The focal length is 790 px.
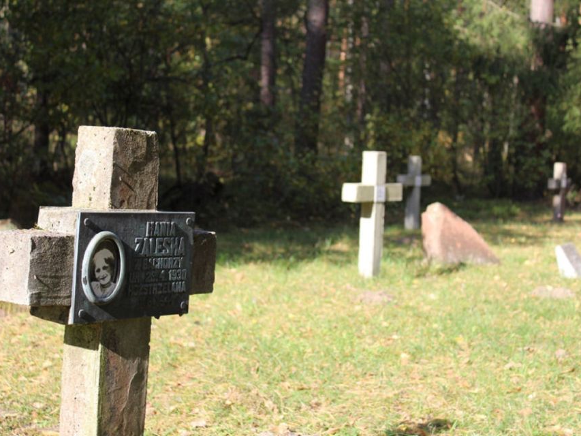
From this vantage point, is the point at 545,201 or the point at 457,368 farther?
the point at 545,201

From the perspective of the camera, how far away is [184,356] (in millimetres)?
6065

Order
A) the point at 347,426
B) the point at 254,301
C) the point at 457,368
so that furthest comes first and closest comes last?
1. the point at 254,301
2. the point at 457,368
3. the point at 347,426

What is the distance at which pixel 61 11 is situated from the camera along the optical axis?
11.8 metres

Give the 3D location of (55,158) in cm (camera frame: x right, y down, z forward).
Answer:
(-403, -102, 1354)

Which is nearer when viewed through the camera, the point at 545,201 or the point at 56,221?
the point at 56,221

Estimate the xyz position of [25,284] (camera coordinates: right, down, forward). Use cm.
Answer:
(-91, 23, 272)

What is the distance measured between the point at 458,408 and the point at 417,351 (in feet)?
3.86

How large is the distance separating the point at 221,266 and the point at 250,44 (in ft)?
37.7

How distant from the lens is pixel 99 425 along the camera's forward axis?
300 centimetres

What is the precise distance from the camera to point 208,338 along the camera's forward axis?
258 inches

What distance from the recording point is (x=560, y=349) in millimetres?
6322

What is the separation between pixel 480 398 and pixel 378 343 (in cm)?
132

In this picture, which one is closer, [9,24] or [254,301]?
[254,301]

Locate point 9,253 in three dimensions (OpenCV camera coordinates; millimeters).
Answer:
(-989, 126, 2774)

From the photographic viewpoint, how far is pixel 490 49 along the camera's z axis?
19.9 metres

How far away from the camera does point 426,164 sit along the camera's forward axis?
1885cm

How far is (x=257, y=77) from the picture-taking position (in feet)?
81.1

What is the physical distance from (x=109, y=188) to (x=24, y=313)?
456cm

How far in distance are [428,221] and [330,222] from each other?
224 inches

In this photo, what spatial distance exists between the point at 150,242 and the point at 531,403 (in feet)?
10.8

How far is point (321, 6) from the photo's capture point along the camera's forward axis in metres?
16.7

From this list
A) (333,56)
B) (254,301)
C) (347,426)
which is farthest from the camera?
(333,56)
